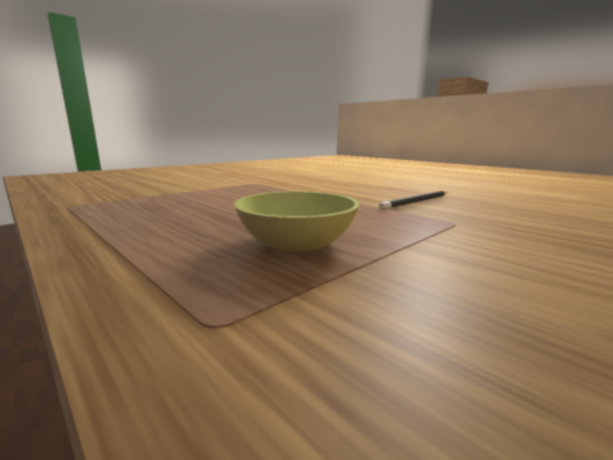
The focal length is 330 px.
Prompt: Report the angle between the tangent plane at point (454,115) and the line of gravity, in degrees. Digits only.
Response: 0

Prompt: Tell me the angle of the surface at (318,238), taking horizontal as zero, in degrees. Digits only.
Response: 55

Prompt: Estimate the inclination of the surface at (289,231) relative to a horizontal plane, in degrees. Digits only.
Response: 65

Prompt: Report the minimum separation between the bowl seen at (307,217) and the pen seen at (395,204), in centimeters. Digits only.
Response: 9.9

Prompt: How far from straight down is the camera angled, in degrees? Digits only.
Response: 73

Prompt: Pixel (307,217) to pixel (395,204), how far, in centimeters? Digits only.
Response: 19.0

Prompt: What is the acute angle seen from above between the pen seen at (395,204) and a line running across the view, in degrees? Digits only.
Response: 39

